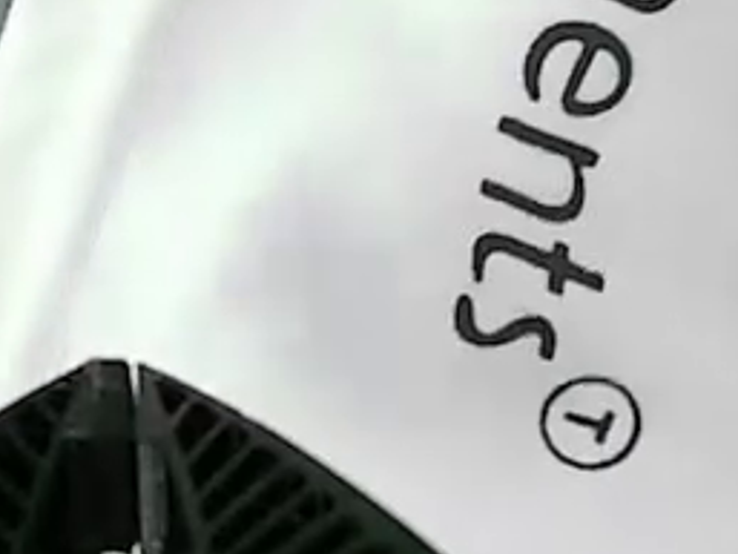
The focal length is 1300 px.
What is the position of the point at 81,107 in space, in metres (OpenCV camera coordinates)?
(-0.034, -0.020, 0.154)

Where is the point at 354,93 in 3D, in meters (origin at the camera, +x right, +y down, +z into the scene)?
(-0.002, -0.022, 0.156)

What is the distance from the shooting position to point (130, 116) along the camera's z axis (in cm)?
15.4

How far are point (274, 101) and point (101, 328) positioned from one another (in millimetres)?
34

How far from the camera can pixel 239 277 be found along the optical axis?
15.4cm

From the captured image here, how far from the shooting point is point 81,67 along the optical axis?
153mm

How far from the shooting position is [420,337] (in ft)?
0.511

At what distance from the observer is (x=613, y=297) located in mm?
157

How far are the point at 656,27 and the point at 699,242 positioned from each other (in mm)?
26

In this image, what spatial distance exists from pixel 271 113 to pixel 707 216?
5.2 cm

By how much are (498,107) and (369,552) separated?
0.233 feet

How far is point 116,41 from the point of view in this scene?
153 millimetres

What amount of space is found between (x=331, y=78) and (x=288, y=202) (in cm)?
1.6

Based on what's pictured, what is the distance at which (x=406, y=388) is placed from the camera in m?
0.156

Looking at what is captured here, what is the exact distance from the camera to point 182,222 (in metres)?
0.155

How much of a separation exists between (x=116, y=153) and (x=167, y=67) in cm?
1.2

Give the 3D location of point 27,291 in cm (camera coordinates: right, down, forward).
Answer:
(-4.1, 0.2, 15.5)

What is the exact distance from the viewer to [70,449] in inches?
4.50
